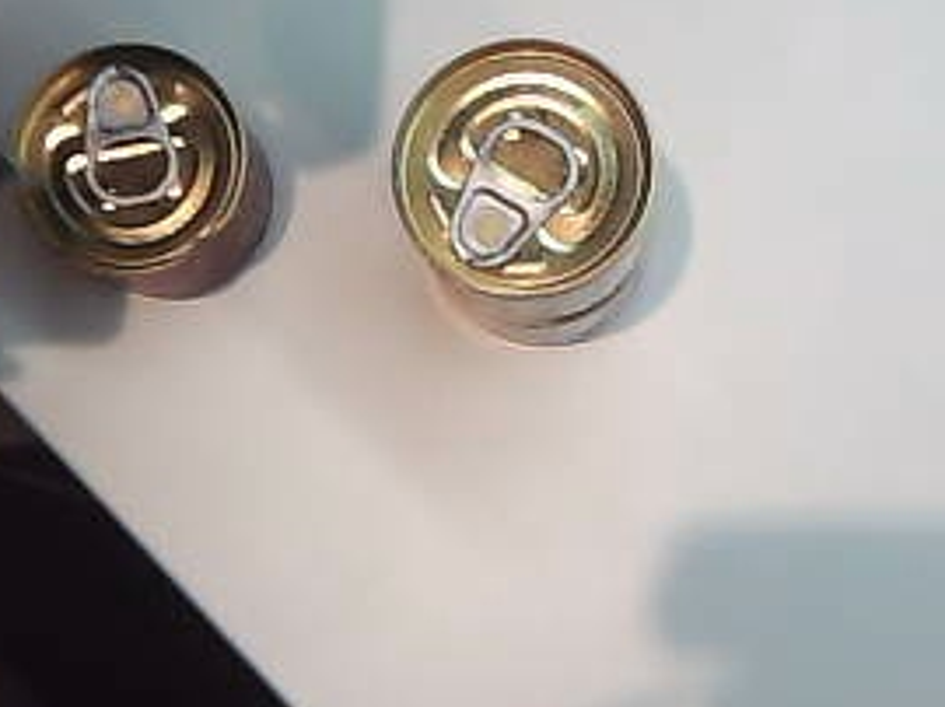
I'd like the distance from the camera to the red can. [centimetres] I'd say 36.5 centimetres.
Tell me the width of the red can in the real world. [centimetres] Looks like 6.3 centimetres.
